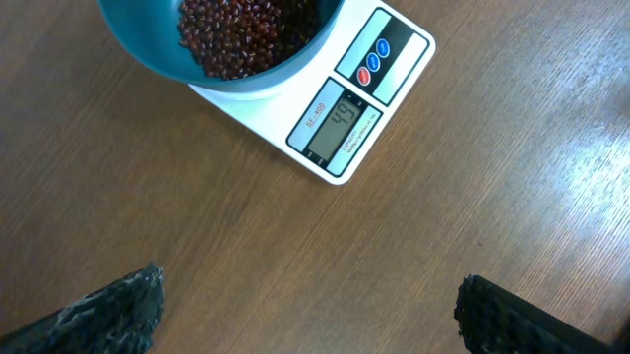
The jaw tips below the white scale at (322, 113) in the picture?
yes
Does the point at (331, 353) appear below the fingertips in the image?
yes
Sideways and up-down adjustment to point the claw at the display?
2.5 centimetres to the right and 0.1 centimetres up
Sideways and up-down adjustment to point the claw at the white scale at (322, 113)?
0.6 centimetres to the right and 0.2 centimetres up
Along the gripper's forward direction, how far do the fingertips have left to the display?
19.5 centimetres
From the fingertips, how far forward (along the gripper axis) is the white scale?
19.6 centimetres
